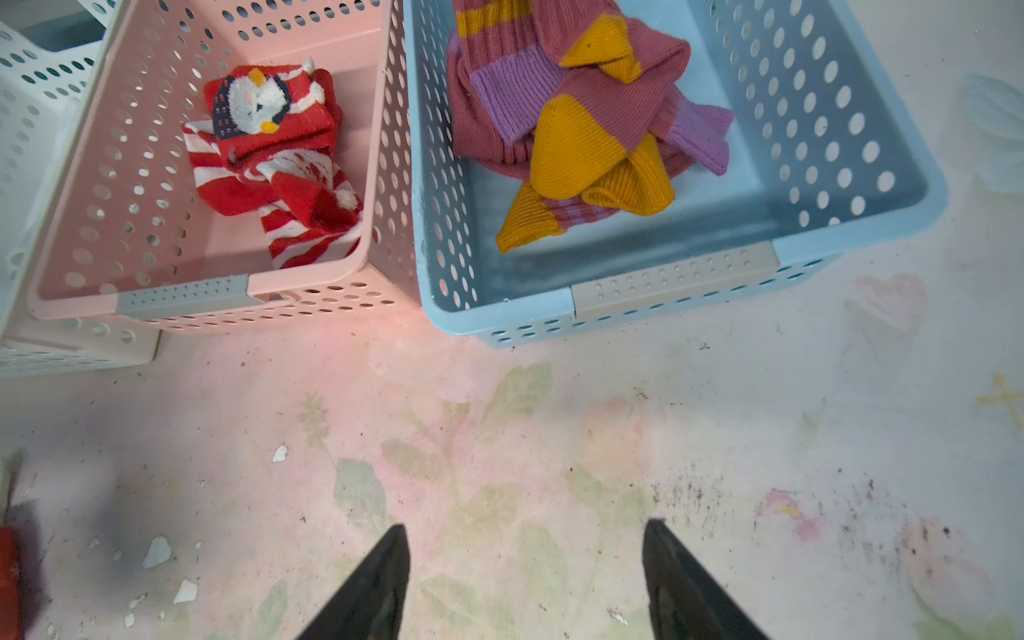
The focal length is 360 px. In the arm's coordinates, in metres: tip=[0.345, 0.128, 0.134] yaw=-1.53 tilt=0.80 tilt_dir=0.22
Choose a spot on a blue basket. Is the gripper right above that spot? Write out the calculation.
Blue basket: at (833, 183)
Going straight down, the gripper lands at: (556, 494)
Error right in the picture ≈ 0.149 m
Error up in the picture ≈ 0.144 m
Picture right, in the arm's axes = (cos(yaw), sin(yaw)) = (cos(-1.53), sin(-1.53)) = (0.041, -0.999)
Picture up, in the arm's axes = (-sin(yaw), cos(yaw)) = (0.999, 0.041)
Move = error right × picture right + error up × picture up = 0.149 × (0.041, -0.999) + 0.144 × (0.999, 0.041) = (0.150, -0.143) m
New position = tip + move = (0.345, 0.128) + (0.150, -0.143) = (0.495, -0.015) m
Length of the move = √(0.150² + (-0.143)²) = 0.207 m
Lined up (within 0.02 m)? 0.207 ≥ 0.02, so no
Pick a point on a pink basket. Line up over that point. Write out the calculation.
Pink basket: at (161, 263)
Going straight down, the gripper lands at: (556, 494)
Error right in the picture ≈ -0.286 m
Error up in the picture ≈ 0.146 m
Picture right, in the arm's axes = (cos(yaw), sin(yaw)) = (cos(-1.53), sin(-1.53)) = (0.041, -0.999)
Picture up, in the arm's axes = (-sin(yaw), cos(yaw)) = (0.999, 0.041)
Move = error right × picture right + error up × picture up = -0.286 × (0.041, -0.999) + 0.146 × (0.999, 0.041) = (0.134, 0.292) m
New position = tip + move = (0.345, 0.128) + (0.134, 0.292) = (0.479, 0.420) m
Length of the move = √(0.134² + 0.292²) = 0.321 m
Already lined up (within 0.02 m)? 0.321 ≥ 0.02, so no
